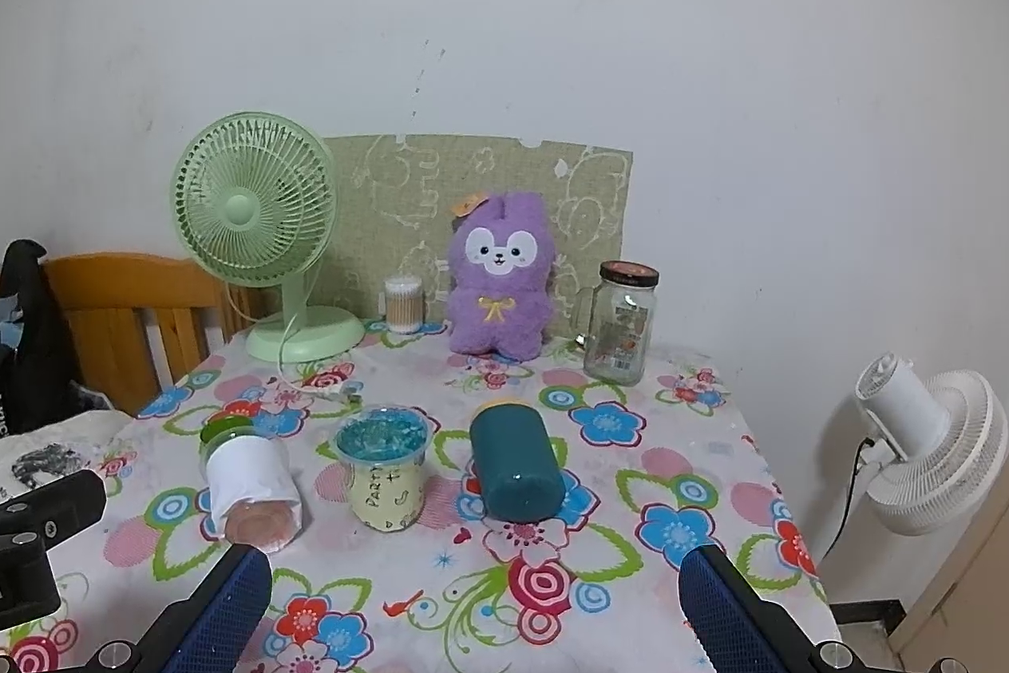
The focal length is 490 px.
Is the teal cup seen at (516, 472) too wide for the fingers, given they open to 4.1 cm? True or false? True.
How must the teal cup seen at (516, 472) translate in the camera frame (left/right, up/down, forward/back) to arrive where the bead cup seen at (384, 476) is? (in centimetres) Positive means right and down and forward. -9.5, +0.1, -1.9
